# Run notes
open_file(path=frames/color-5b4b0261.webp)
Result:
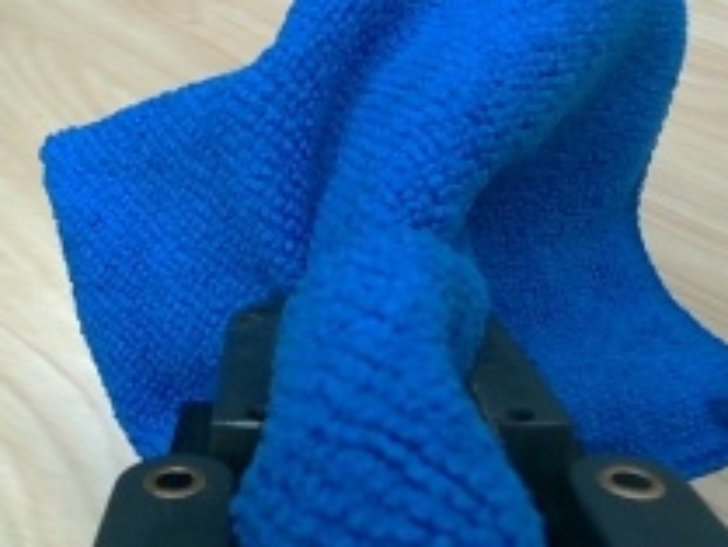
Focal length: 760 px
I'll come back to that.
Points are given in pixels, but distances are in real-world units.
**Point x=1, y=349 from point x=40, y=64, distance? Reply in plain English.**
Measured in 3D, the distance from point x=1, y=349 to point x=40, y=64 is 5.6 inches.

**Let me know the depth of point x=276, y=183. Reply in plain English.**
From the viewpoint of this photo, point x=276, y=183 is 4.5 inches away.

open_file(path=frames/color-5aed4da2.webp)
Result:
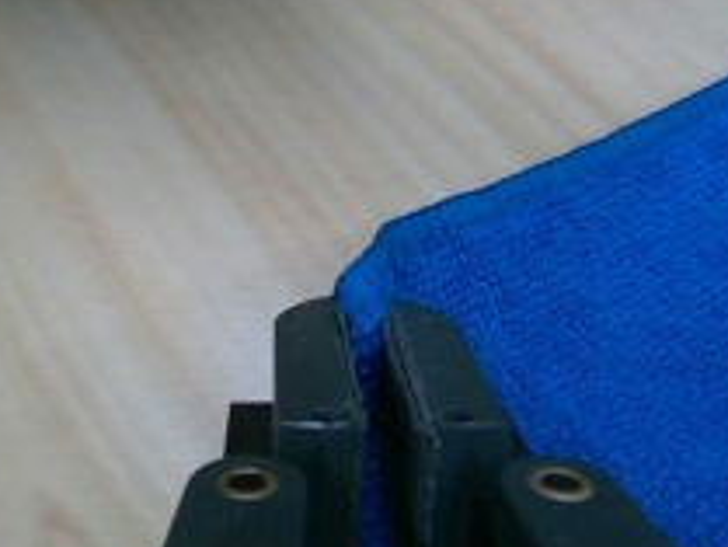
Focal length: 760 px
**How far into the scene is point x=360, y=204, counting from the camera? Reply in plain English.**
Judging by eye, point x=360, y=204 is 6.0 inches from the camera.

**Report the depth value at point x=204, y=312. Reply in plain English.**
Point x=204, y=312 lies at roughly 5.4 inches from the camera.

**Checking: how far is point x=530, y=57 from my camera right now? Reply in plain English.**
From the lens, point x=530, y=57 is about 6.9 inches away.

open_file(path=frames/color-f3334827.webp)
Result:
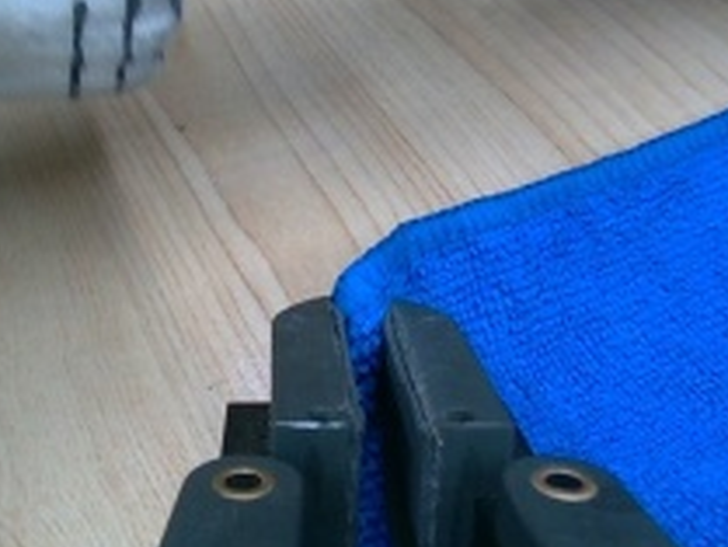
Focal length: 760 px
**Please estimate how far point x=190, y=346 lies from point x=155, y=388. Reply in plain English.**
Point x=190, y=346 and point x=155, y=388 are 0.4 inches apart.

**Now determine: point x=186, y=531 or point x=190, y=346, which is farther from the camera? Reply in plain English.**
Checking point x=186, y=531 against point x=190, y=346, the farther from the camera turns out to be point x=190, y=346.

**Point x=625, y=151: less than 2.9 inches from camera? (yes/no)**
no

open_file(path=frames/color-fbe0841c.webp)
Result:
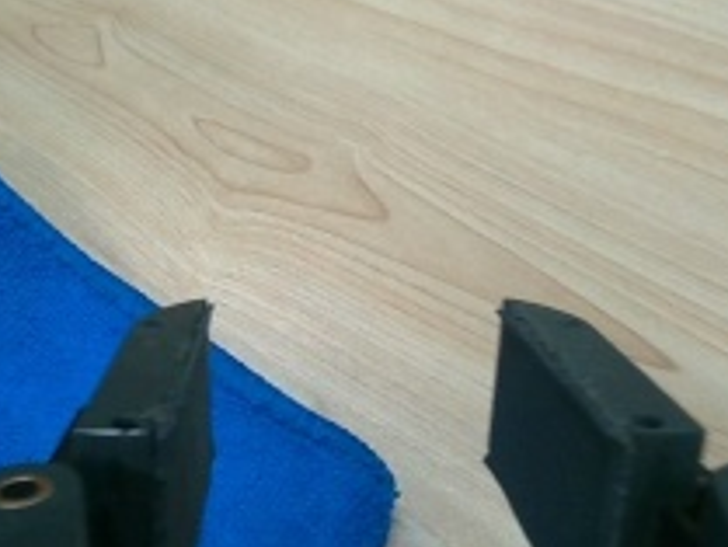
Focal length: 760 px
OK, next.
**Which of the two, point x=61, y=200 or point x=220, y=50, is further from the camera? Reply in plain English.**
Comparing point x=220, y=50 and point x=61, y=200, the more distant object is point x=220, y=50.

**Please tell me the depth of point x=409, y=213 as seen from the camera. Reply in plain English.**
From the viewpoint of this photo, point x=409, y=213 is 7.4 inches away.

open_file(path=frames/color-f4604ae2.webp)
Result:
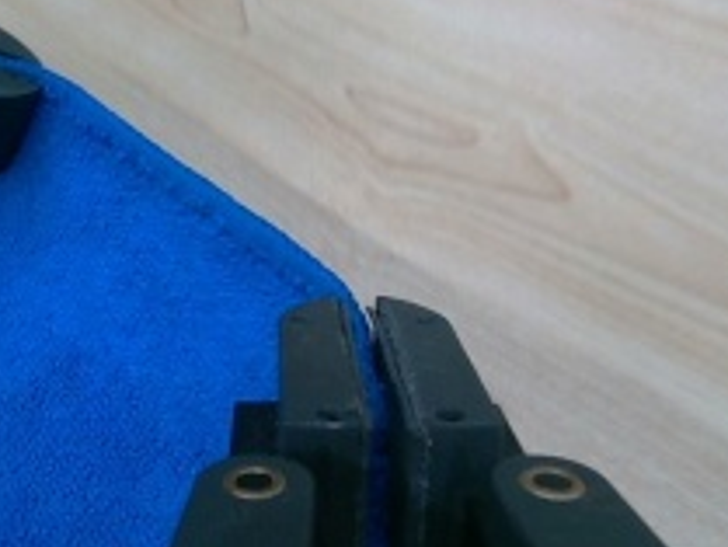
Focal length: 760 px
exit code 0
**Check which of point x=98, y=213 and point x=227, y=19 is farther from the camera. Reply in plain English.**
Of point x=98, y=213 and point x=227, y=19, the one with the larger depth is point x=227, y=19.

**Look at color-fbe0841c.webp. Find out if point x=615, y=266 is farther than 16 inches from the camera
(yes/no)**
no

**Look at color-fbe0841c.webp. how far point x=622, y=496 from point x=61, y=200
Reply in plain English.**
A string stretched from point x=622, y=496 to point x=61, y=200 would measure 6.4 inches.

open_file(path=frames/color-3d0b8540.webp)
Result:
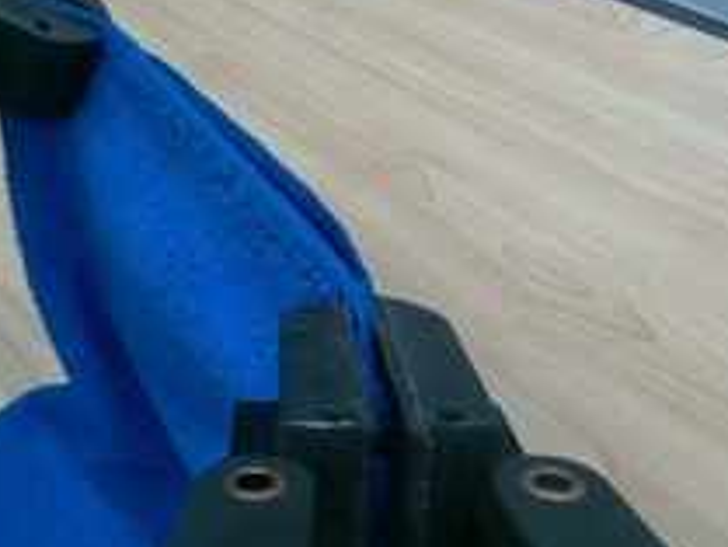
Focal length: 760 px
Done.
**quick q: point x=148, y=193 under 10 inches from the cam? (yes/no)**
yes

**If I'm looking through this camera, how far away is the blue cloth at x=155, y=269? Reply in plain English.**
The blue cloth at x=155, y=269 lies at roughly 5.6 inches from the camera.

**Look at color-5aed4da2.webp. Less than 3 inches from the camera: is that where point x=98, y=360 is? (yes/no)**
no

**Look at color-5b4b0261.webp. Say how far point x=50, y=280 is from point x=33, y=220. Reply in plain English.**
A string stretched from point x=50, y=280 to point x=33, y=220 would measure 1.1 inches.

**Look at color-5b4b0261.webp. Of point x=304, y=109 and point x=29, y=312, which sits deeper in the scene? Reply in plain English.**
For point x=304, y=109 versus point x=29, y=312, the deeper object is point x=29, y=312.

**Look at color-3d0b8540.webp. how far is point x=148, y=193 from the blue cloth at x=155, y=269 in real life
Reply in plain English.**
Straight-line distance, the blue cloth at x=155, y=269 to point x=148, y=193: 0.7 inches.

